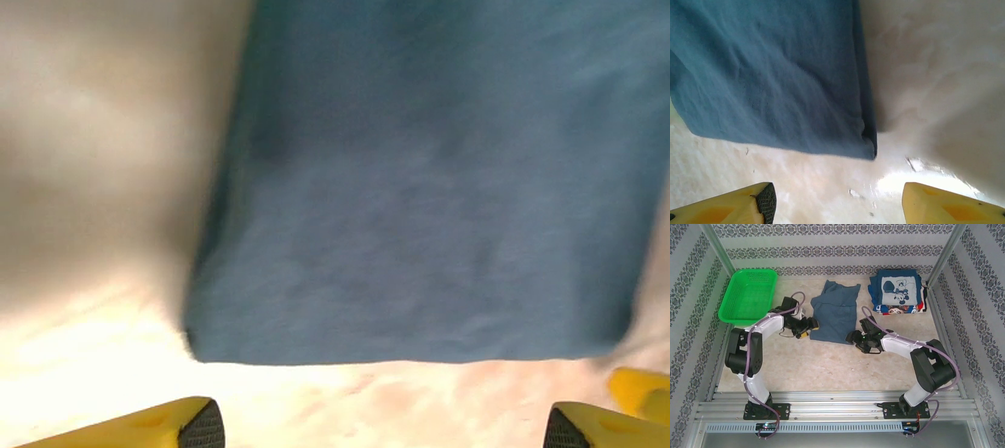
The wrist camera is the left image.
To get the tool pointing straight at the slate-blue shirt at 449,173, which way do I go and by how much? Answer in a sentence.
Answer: Shift it 0.021 m right and 0.027 m up.
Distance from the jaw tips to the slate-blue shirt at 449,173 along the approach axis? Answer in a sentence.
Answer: The slate-blue shirt at 449,173 is 0.079 m ahead.
